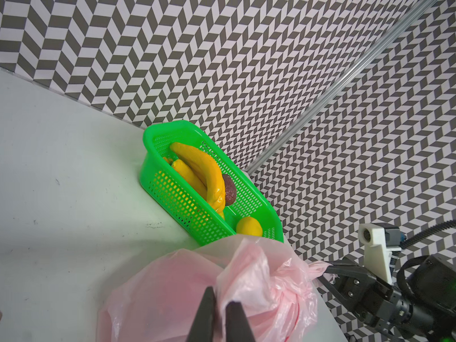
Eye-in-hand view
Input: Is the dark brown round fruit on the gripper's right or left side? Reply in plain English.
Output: The dark brown round fruit lies to the gripper's right.
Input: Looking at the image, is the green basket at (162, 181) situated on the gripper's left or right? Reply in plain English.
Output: For alignment with the green basket, the direction of travel is left.
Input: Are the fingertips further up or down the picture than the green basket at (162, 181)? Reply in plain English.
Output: In the picture, the fingertips appear further down.
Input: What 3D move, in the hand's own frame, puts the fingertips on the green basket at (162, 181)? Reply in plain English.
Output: Measured from the fingertips in the gripper frame, the green basket at (162, 181) lies 3.8 inches to the left, 2.5 inches down and 10.4 inches forward.
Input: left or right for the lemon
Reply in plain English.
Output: From the hand's current position, the lemon is to the right.
